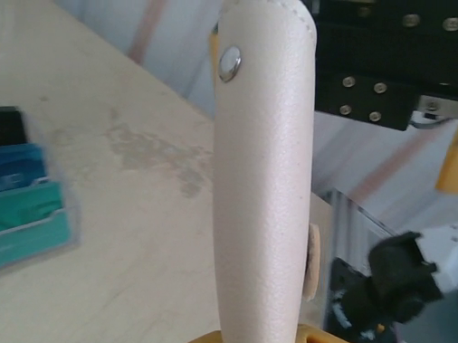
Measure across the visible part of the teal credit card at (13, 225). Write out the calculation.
True size: about 5.8 cm
Edges: (6, 191), (20, 259)
Size in the image = sqrt((20 - 6)^2 + (259 - 191)^2) = 69 px
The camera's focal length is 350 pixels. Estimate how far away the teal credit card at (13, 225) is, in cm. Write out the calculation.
Distance from the camera = focal length * true size / size in the image = 350 * 5.8 / 69 = 29.4 cm
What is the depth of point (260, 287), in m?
0.060
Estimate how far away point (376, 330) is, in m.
0.511
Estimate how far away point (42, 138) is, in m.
0.401
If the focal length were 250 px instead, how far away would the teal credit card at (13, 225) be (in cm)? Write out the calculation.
Distance from the camera = focal length * true size / size in the image = 250 * 5.8 / 69 = 21.0 cm
